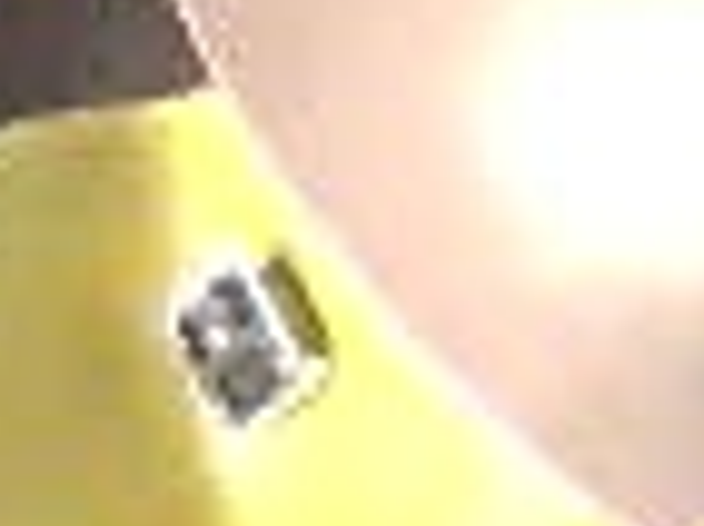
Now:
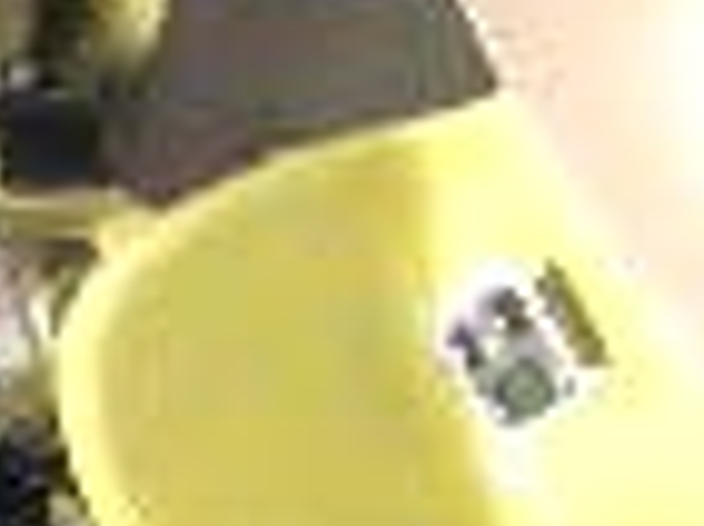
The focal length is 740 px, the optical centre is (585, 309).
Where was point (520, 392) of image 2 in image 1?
[245, 384]
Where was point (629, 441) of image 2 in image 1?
[355, 434]
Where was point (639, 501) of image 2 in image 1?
[368, 500]
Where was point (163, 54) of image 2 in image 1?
out of view
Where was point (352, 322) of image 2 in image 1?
[72, 306]
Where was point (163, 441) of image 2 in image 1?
out of view
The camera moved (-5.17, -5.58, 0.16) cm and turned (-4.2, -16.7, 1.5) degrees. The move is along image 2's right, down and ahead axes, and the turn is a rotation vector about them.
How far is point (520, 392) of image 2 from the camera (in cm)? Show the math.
Match in image 1: (245, 384)
Lens distortion: too large to triangulate
Estimated depth ~ 71.3 cm
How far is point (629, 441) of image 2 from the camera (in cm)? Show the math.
Match in image 1: (355, 434)
Lens distortion: too large to triangulate
Estimated depth ~ 66.6 cm
